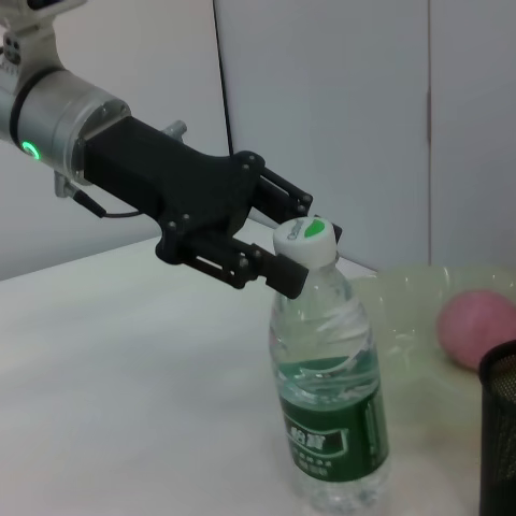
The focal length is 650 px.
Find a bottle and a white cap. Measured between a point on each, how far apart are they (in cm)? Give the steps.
Bottle: pixel (324, 355), depth ≈ 37.3 cm
White cap: pixel (304, 241), depth ≈ 35.9 cm
Offset across the image ≈ 6.6 cm
Depth offset = 37.3 − 35.9 = 1.4 cm
Total distance = √(offset across the image² + depth offset²) = √(6.6² + 1.4²) = 6.7 cm
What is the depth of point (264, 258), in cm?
35.0
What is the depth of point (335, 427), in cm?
38.0
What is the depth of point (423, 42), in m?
0.589
